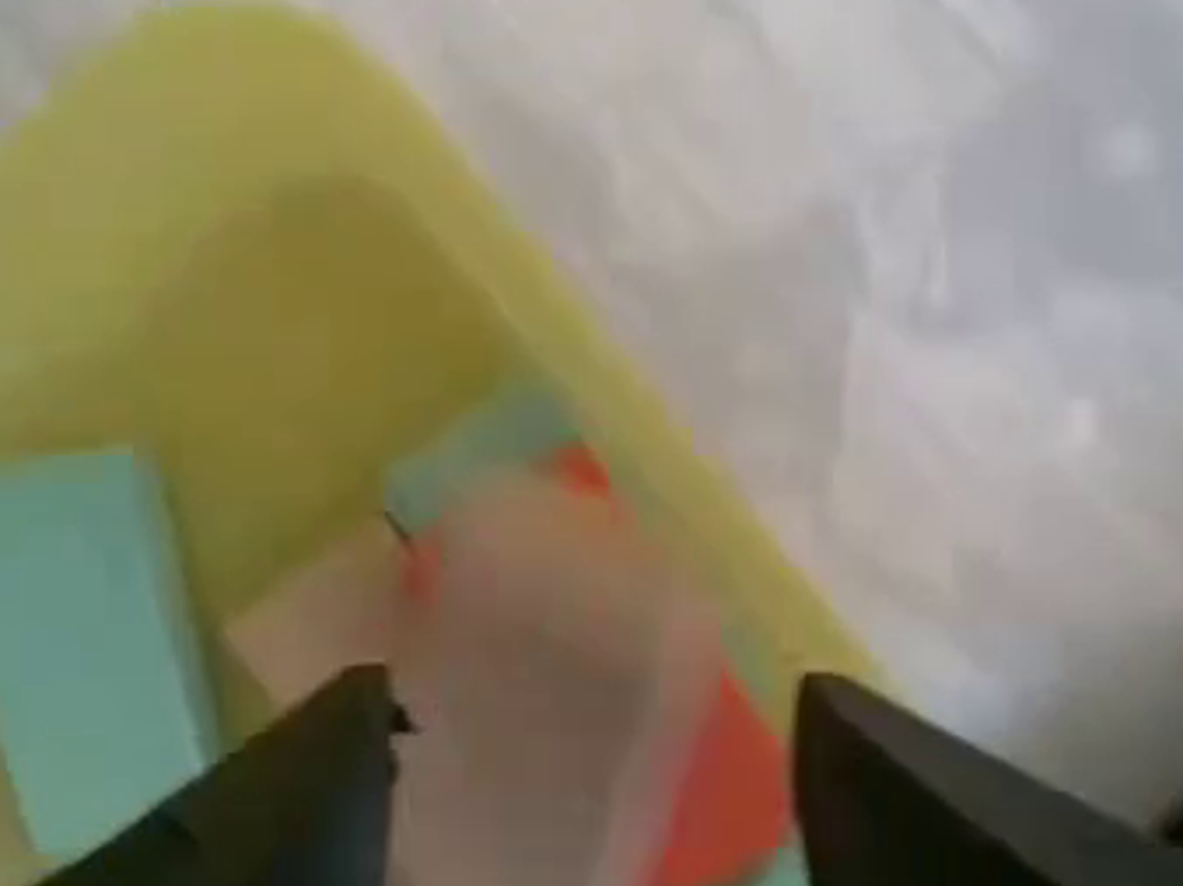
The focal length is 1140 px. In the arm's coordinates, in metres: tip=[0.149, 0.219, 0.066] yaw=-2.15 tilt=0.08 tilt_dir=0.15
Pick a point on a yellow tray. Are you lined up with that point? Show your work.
Yellow tray: at (229, 281)
Where the gripper would land: (589, 555)
Gap right in the picture ≈ -0.055 m
Gap up in the picture ≈ 0.033 m
Picture right, in the arm's axes = (cos(yaw), sin(yaw)) = (cos(-2.15), sin(-2.15)) = (-0.547, -0.837)
Picture up, in the arm's axes = (-sin(yaw), cos(yaw)) = (0.837, -0.547)
Move = gap right · picture right + gap up · picture up = -0.055 · (-0.547, -0.837) + 0.033 · (0.837, -0.547) = (0.058, 0.028) m
New position = tip + move = (0.149, 0.219) + (0.058, 0.028) = (0.207, 0.247) m
Distance to move = √(0.058² + 0.028²) = 0.064 m
Lined up (within 0.02 m)? 0.064 ≥ 0.02, so no
